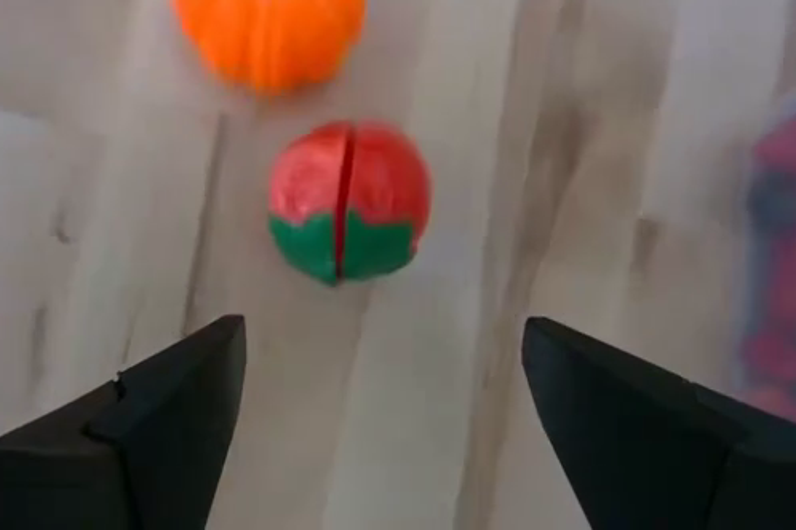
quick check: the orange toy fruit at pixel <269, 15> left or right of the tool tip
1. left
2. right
1
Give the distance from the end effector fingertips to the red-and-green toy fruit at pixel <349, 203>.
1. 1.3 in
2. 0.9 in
1
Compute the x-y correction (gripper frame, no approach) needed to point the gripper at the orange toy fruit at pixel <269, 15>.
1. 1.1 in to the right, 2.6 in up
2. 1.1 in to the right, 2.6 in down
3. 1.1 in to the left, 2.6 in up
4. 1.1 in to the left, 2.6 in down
3
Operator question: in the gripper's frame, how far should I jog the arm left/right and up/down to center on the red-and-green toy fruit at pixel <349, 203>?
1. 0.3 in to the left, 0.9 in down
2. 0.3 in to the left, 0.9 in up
2
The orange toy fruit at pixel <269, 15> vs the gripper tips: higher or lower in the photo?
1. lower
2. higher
2
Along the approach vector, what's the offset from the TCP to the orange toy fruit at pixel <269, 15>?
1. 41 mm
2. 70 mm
1
